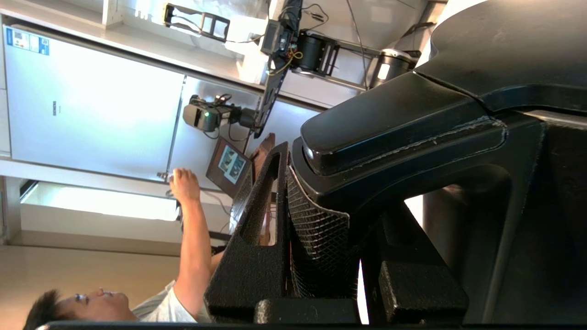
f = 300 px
**Pixel [239, 63] vs pixel [55, 14]: is the first one farther from the camera? True or false?**
True

**Please report the distance between the lens and pixel [25, 145]. Measure in feet. Number only.**
4.6

**How far away does pixel [159, 102] sit from the point where this was shot? Measure in feet. Number only.**
4.7

**Need depth of pixel [41, 74] from the camera. Measure in feet. Number only.**
4.1

